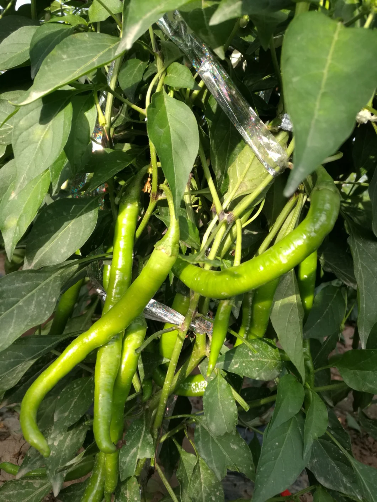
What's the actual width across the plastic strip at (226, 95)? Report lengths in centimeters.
1.8 centimeters
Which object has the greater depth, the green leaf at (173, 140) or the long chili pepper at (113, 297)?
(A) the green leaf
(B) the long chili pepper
B
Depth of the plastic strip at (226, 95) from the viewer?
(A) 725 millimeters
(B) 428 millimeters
B
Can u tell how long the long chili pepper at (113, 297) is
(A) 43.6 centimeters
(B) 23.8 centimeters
B
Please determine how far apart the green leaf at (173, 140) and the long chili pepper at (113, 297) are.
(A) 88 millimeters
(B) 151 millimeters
B
